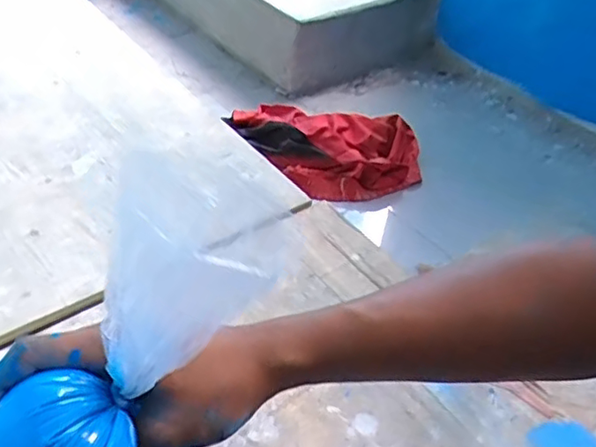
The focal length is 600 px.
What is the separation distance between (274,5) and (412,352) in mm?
1007

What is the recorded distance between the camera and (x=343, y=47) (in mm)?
1330

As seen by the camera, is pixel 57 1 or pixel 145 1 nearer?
pixel 57 1

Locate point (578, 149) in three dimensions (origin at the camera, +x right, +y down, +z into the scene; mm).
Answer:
(572, -151, 1222)

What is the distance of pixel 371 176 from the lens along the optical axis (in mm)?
1085

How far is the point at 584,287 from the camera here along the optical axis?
34.9cm

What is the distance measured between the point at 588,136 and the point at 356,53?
51.8cm

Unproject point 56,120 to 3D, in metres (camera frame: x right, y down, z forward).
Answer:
(-0.411, -0.176, 1.026)

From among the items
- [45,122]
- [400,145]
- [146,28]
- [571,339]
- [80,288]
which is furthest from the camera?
[146,28]

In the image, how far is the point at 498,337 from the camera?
1.177 ft

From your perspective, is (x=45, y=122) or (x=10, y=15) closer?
(x=45, y=122)

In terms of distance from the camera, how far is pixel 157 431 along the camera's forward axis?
1.051 ft

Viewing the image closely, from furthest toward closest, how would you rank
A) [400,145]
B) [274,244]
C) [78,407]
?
[400,145] > [274,244] > [78,407]

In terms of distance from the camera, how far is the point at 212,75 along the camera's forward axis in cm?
133.5

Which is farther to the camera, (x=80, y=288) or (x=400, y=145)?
(x=400, y=145)

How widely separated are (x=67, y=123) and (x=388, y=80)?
0.72m

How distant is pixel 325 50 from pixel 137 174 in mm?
599

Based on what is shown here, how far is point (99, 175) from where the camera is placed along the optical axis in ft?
3.03

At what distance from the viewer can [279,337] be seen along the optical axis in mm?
348

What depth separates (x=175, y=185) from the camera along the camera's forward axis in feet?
2.97

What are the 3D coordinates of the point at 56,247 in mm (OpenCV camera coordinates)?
(-329, 32, 819)

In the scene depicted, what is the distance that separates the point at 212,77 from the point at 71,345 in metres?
1.09

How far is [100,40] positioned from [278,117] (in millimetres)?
404
